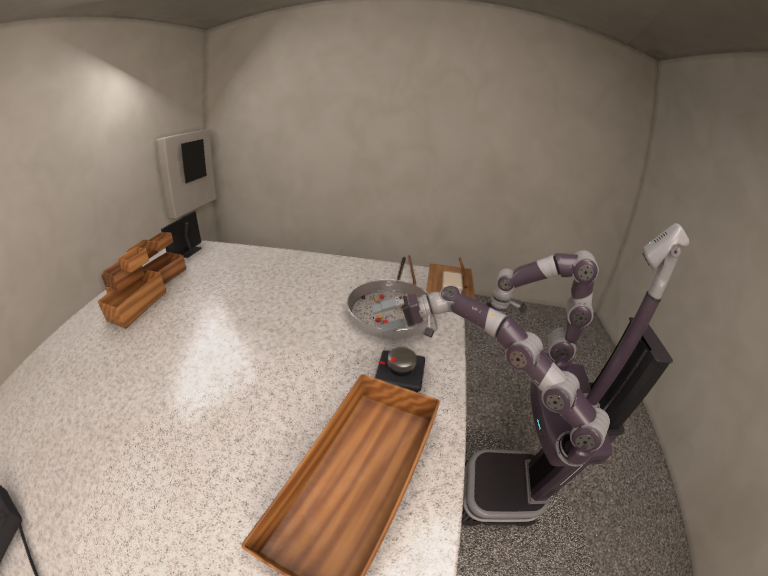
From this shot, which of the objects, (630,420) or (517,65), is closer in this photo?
(630,420)

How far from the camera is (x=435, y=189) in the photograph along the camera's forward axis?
2690 mm

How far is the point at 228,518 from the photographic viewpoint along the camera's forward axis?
55.5cm

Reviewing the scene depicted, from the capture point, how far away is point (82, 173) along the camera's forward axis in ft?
4.54

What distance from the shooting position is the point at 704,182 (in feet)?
4.08

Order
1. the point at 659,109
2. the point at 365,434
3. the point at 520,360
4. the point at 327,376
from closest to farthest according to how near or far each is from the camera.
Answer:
the point at 520,360 < the point at 365,434 < the point at 327,376 < the point at 659,109

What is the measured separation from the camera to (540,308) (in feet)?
9.83

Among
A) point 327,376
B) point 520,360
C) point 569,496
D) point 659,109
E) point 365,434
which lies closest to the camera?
point 520,360

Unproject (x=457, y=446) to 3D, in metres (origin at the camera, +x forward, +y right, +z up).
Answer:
(0.816, 0.225, -0.486)

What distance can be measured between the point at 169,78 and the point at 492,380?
160.26 inches

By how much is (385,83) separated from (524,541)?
3.47m

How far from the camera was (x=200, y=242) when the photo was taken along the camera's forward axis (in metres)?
1.99

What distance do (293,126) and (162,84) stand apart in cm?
149.3

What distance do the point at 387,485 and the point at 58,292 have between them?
104.45 inches

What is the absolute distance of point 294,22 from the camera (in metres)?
2.00

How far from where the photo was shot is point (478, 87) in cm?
211.9

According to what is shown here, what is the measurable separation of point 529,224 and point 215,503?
10.021 feet

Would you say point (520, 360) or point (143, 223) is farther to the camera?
point (143, 223)

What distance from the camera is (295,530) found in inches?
21.98

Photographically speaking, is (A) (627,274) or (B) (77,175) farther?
(A) (627,274)

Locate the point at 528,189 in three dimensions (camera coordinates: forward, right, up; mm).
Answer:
(2494, 1354, 923)

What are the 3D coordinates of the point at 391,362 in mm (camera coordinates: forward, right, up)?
(1009, 26, -255)

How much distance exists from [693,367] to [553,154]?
2.16 meters
